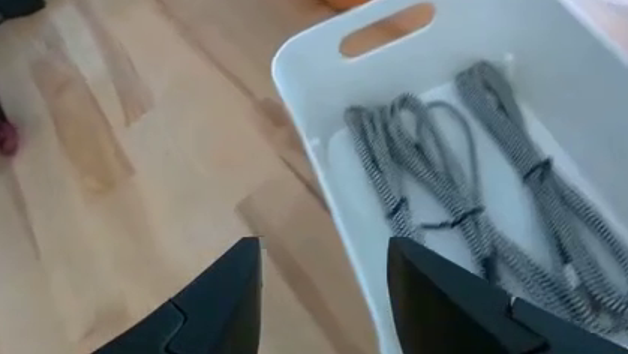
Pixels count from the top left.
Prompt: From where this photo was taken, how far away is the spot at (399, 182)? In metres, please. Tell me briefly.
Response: It's about 0.275 m away.

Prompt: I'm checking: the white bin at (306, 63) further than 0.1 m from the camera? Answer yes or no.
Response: Yes.

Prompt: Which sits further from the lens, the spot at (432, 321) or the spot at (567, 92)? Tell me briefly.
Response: The spot at (567, 92) is deeper.

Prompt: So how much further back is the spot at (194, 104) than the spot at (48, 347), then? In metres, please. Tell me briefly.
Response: About 0.084 m further away.

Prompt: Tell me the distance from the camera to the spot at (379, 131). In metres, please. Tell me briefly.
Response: Roughly 0.293 m.

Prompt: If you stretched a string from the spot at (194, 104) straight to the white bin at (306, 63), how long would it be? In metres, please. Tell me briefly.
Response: It's about 0.136 m.

